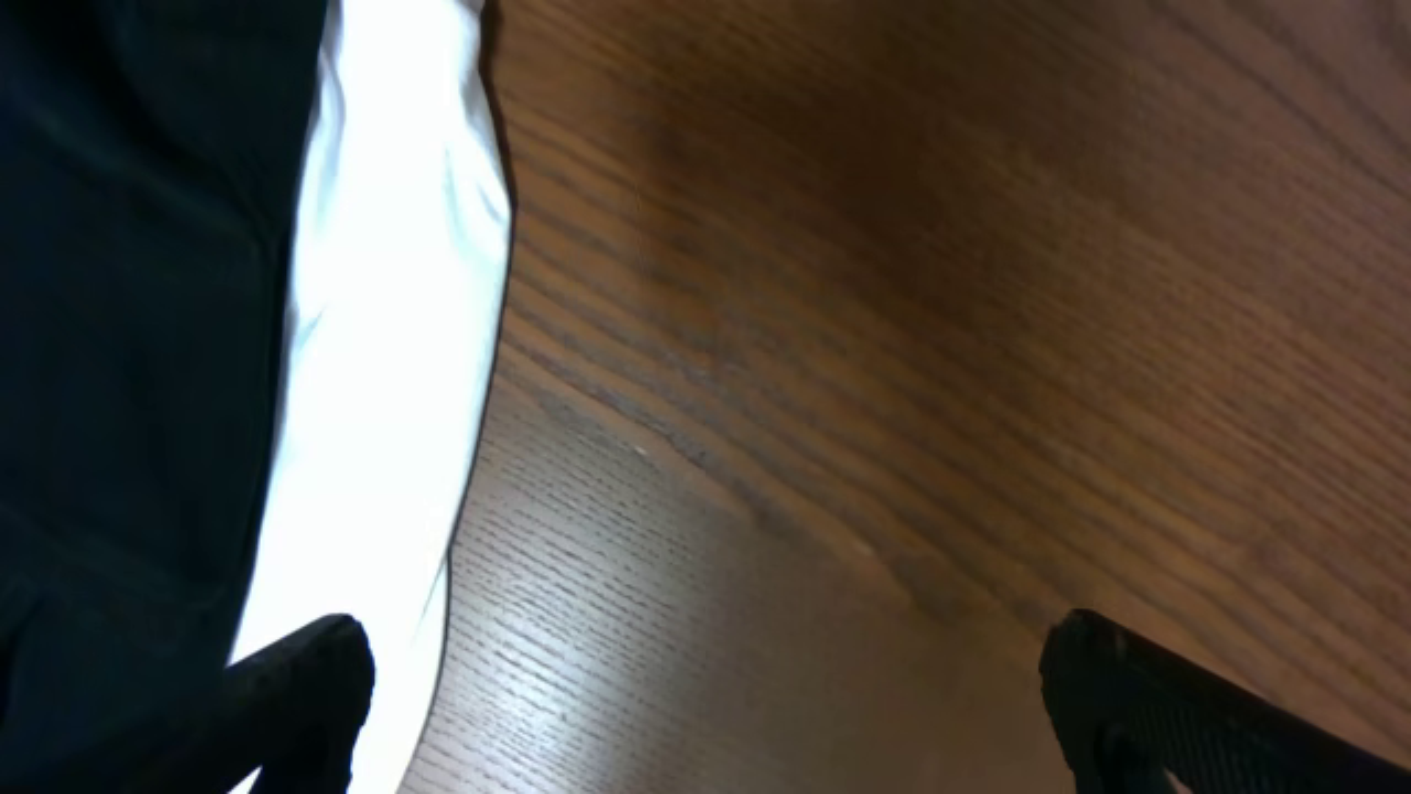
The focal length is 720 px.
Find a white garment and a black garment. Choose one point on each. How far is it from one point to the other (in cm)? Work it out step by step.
White garment: at (404, 201), depth: about 21.0 cm
Black garment: at (155, 87), depth: about 19.4 cm
Offset in the image plane: about 6.8 cm
Depth offset = 21.0 - 19.4 = 1.6 cm
Total distance = sqrt(offset in the image plane^2 + depth offset^2) = sqrt(6.8^2 + 1.6^2) = 7.0 cm
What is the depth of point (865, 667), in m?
0.240
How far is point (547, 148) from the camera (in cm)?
21.9
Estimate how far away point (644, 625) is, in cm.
23.7
